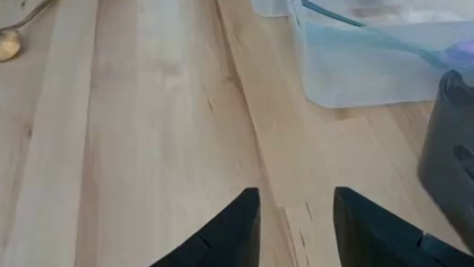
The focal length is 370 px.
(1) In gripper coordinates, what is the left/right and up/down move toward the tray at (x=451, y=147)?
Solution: 9.9 cm right, 2.6 cm down
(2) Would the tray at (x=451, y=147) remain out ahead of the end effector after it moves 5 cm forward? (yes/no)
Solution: yes
